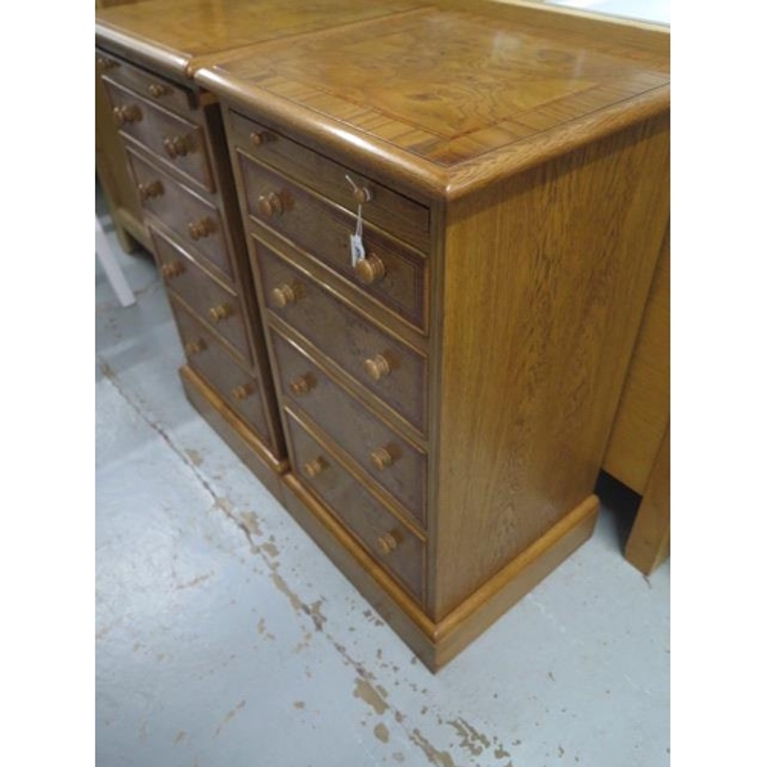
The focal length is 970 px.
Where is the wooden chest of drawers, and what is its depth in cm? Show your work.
Position in the image: (198, 253)
Endpoints: (143, 69), (275, 493)
Size in pixels = √((275 − 143)² + (493 − 69)²) = 444 px
Real size ≈ 76.5 cm
Distance from the camera = focal length × real size ÷ size in pixels = 970 × 76.5 ÷ 444 = 167.1 cm
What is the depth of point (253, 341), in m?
1.68
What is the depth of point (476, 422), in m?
1.30
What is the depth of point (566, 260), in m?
1.25
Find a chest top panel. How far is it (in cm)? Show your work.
Position in the image: (448, 80)
Endpoints: (215, 68), (666, 83)
Size in pixels = √((666 − 215)² + (83 − 68)²) = 451 px
Real size ≈ 57.4 cm
Distance from the camera = focal length × real size ÷ size in pixels = 970 × 57.4 ÷ 451 = 123.5 cm
